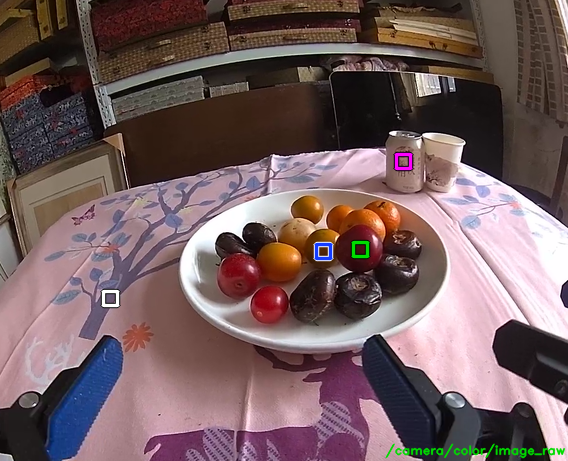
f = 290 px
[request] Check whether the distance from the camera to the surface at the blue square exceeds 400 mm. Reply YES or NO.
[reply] NO
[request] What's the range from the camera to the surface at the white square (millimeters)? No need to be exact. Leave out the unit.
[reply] 274
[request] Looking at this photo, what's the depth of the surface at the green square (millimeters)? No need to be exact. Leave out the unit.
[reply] 235
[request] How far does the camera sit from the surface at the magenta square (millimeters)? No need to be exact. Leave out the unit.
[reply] 414
